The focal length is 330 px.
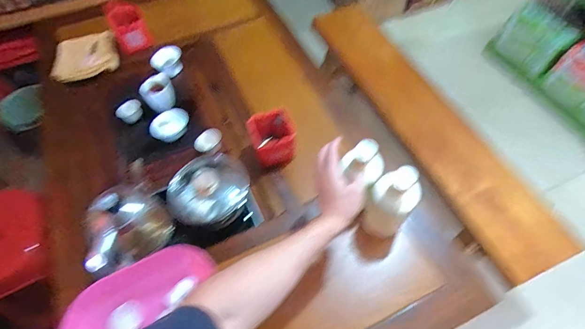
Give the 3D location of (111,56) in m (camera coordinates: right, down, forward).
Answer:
(-0.574, -0.343, 1.046)

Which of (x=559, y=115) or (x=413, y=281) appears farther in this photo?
(x=559, y=115)

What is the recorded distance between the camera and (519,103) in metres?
2.117

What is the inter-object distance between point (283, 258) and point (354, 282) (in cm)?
27.8

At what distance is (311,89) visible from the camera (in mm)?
1178

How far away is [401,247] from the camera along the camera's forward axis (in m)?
0.702

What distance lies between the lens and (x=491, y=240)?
104.3 centimetres

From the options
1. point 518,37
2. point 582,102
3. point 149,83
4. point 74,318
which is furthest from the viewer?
point 518,37

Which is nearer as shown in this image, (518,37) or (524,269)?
(524,269)

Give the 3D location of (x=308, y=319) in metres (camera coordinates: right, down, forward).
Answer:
(0.031, 0.301, 0.638)

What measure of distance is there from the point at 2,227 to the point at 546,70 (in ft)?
8.958

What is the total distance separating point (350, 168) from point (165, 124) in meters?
0.536

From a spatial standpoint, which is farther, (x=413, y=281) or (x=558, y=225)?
(x=558, y=225)

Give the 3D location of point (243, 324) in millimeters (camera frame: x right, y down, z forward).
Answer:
(-58, 192, 395)

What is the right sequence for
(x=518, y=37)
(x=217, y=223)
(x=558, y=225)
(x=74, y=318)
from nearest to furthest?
(x=74, y=318) → (x=217, y=223) → (x=558, y=225) → (x=518, y=37)

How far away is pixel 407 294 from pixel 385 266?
2.58 inches

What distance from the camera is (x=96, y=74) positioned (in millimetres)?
1054

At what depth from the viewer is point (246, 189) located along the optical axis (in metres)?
0.751

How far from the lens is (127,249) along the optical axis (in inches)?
26.09

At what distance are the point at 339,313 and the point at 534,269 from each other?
71.7 centimetres

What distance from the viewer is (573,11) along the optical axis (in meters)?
1.772

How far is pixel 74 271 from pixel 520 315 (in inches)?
67.44

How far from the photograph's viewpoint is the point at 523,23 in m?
1.976
